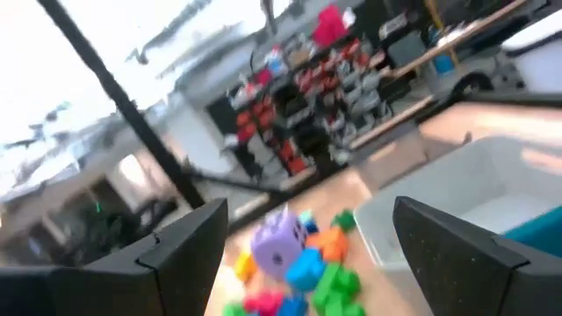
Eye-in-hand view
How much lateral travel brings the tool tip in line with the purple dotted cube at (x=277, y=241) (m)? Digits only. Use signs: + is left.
0.019
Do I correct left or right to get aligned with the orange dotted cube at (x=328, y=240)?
right
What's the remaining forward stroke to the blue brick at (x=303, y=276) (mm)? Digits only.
217
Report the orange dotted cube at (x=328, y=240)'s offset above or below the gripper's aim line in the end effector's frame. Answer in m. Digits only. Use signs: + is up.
-0.210
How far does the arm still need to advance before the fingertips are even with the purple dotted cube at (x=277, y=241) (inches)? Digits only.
10.9
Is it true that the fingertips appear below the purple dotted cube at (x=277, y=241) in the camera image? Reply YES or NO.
NO
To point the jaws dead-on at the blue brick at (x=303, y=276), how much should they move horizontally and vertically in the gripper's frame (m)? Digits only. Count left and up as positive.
[-0.017, -0.234]
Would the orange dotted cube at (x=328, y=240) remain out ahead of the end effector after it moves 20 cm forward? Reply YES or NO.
YES
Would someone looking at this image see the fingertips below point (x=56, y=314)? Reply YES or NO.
NO
